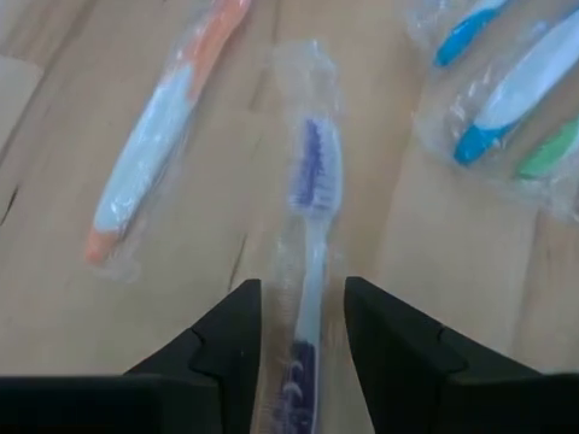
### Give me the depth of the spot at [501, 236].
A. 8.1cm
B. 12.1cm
B

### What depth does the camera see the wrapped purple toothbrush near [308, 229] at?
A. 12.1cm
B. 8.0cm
A

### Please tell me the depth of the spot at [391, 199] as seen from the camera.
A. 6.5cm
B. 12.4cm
B

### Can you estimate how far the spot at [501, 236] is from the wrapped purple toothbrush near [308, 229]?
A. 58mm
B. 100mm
A

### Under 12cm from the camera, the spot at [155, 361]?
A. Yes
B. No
A

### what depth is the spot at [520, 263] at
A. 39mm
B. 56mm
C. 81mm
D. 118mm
D

